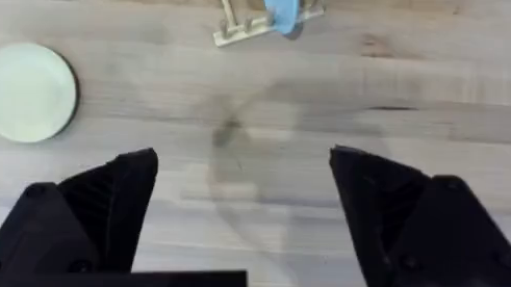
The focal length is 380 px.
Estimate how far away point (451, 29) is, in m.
0.436
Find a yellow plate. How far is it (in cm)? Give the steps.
Location: (26, 84)
Opposite edges: (26, 44), (26, 141)
Size in the image = 141 − 44 = 97 px
Real size ≈ 11.4 cm
Distance = focal length × real size ÷ size in the image = 380 × 11.4 ÷ 97 = 44.7 cm
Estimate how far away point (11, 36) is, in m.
0.441
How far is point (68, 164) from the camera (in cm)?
44.8
